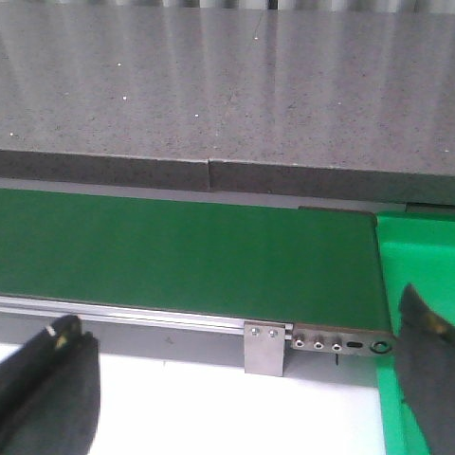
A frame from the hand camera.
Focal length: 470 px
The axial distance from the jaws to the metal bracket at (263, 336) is 22 centimeters.
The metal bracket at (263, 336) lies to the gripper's right.
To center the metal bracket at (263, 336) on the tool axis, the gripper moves 2 centimeters to the right and 15 centimeters down.
